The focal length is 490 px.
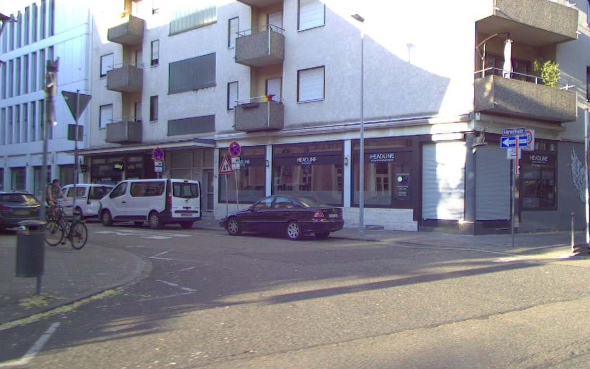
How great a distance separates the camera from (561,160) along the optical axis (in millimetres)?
18745

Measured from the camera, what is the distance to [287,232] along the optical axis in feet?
51.3

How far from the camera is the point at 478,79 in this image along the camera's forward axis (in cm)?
1605

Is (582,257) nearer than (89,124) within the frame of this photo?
Yes

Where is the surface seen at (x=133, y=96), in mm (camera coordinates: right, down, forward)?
(-9577, -5003, 29586)

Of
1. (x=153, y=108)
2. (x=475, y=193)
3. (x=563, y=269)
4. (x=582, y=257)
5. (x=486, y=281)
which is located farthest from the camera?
(x=153, y=108)

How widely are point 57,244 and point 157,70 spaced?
15.7 meters

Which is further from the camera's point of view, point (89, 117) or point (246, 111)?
point (89, 117)

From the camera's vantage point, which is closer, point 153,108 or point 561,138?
point 561,138

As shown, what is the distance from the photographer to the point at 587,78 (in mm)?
20096

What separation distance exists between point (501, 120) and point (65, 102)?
13876 millimetres

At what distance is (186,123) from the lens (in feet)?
92.2

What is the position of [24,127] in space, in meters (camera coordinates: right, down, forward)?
(-19.72, -4.01, 36.65)

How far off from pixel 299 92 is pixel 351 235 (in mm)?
7602

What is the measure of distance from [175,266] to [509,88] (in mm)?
12366

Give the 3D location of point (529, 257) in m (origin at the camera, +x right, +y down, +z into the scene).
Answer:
(5.44, 1.62, 11.09)

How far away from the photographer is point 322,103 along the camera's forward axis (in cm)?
2031

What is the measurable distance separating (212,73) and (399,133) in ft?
36.3

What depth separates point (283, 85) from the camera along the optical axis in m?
21.7

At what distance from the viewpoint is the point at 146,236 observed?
15624 mm

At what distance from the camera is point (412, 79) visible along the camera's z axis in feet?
58.4

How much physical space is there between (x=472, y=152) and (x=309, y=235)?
20.9ft

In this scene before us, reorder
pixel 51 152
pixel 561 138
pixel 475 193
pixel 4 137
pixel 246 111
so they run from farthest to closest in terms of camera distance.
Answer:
pixel 4 137, pixel 51 152, pixel 246 111, pixel 561 138, pixel 475 193
